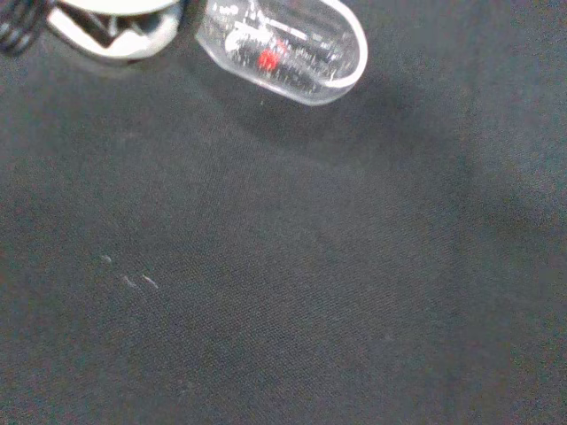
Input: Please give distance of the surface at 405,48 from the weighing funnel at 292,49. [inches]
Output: 2.0in
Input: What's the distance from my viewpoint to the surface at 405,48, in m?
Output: 0.215m
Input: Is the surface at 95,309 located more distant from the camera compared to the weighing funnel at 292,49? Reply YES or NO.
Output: NO
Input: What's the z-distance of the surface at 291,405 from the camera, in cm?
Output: 16.0cm
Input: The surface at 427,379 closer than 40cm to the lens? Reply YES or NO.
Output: YES
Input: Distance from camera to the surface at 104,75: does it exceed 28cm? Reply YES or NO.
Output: NO
